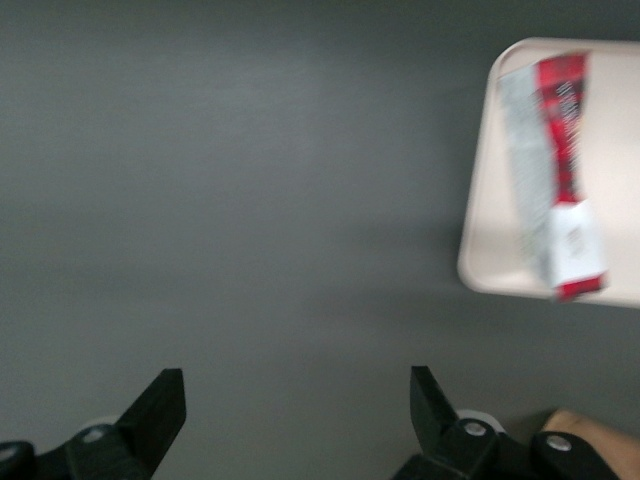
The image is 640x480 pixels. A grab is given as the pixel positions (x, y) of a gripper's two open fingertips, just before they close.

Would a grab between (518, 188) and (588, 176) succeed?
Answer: Yes

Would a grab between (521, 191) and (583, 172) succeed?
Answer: Yes

